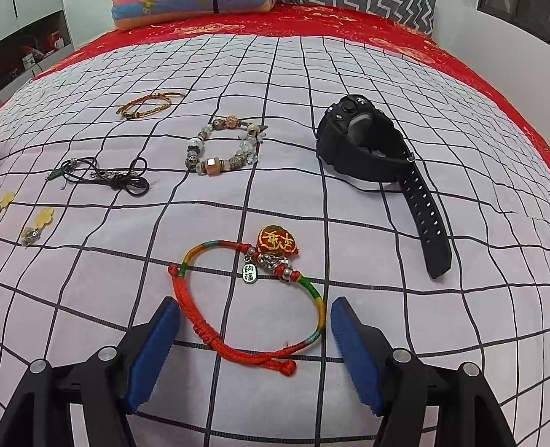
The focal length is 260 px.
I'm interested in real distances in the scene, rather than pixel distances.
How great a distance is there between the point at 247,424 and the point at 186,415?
2.6cm

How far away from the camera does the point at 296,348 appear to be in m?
0.103

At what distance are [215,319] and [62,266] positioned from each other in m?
0.101

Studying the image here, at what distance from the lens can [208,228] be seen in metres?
0.138

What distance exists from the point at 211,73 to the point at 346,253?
296 millimetres

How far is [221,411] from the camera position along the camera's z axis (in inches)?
3.36

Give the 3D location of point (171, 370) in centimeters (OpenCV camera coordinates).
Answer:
(-4.5, 6.4, 9.4)

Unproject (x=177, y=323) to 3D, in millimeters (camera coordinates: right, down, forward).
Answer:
(-42, 44, 102)

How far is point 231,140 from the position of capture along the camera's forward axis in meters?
0.197

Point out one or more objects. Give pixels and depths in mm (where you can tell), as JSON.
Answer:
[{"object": "red rope bracelet", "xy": [250, 291]}, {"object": "beaded bracelet", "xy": [222, 149]}, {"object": "black cord necklace", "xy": [107, 176]}, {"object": "black watch", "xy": [376, 164], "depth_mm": 158}, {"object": "red sheet", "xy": [339, 25], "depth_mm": 711}]

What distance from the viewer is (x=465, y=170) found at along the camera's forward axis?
0.190m

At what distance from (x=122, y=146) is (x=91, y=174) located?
37 mm

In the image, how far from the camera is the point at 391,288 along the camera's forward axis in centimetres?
12.7

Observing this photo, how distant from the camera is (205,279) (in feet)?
0.399

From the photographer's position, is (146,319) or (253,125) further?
(253,125)

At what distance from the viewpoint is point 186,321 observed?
10.8 centimetres

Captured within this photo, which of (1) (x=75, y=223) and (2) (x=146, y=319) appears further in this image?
(1) (x=75, y=223)

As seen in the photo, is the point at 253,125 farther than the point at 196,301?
Yes
